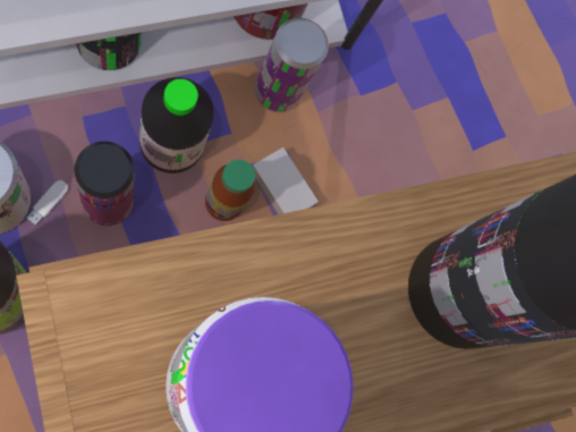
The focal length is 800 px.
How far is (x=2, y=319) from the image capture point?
68.7 centimetres

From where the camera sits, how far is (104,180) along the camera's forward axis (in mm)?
699

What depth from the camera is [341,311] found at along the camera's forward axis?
20.51 inches

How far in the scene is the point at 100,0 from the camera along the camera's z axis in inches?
28.36

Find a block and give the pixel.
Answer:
[284,183]

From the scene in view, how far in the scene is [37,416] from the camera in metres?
0.773

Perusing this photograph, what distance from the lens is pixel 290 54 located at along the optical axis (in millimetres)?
759

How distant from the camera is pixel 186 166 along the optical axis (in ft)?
2.735

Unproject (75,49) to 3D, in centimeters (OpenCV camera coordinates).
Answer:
(-22.8, -17.9, 84.2)

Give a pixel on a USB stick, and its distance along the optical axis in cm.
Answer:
(48, 202), 81.0 cm

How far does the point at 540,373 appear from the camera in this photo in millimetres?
539
